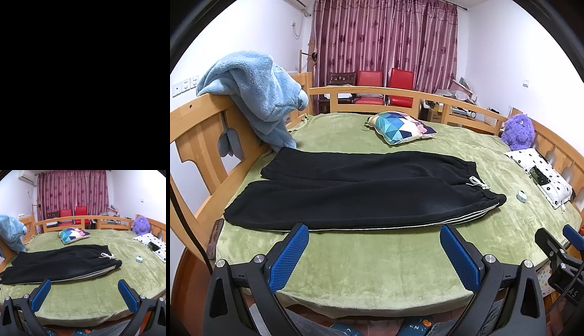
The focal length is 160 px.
[INFO] the blue plush blanket at (257, 98) or the patterned cushion at (400, 126) nearer camera: blue plush blanket
[INFO] real distance the patterned cushion at (400, 126) to the blue plush blanket at (257, 98) (centimetres): 69.8
[INFO] viewer distance to the green bed cover at (377, 253) (centimetres): 34.0
[INFO] closer: the spot at (410, 171) or the spot at (306, 64): spot at (410, 171)
[INFO] the green bed cover at (377, 253) to the spot at (387, 82) dist (centimetres): 246.5
[INFO] real distance the spot at (475, 72) to the spot at (332, 55) (centimetres): 226.0
[INFO] sensor-to-spot at (387, 82) distance (centimetres): 213.1
[INFO] closer to viewer the spot at (284, 57) vs the spot at (339, 117): spot at (339, 117)
